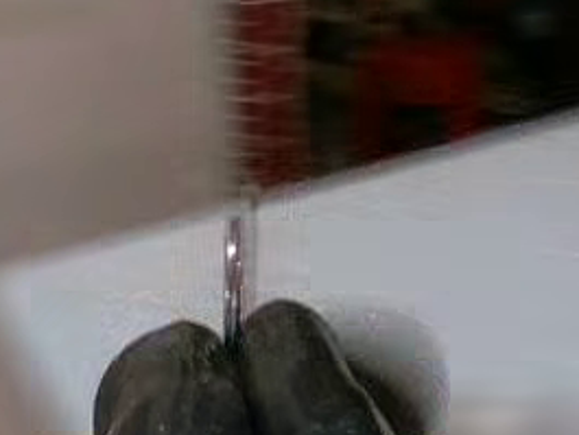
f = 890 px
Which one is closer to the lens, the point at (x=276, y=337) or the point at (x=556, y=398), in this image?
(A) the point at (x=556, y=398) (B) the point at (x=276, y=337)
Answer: (B)
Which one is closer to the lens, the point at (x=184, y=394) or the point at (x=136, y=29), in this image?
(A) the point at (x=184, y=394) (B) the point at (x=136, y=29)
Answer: (A)
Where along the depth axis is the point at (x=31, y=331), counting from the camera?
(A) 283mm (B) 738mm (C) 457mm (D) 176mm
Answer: (C)
